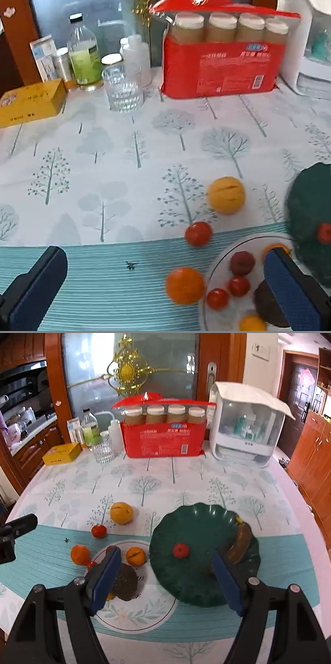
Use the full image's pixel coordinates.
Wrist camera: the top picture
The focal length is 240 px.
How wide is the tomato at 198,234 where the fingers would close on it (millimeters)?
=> 37 millimeters
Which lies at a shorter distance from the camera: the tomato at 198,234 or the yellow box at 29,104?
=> The tomato
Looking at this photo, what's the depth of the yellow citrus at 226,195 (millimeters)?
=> 309 millimeters
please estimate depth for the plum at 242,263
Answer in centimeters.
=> 27.3 centimeters
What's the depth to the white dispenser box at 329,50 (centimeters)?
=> 42.4 centimeters
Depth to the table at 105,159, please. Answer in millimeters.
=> 417 millimeters
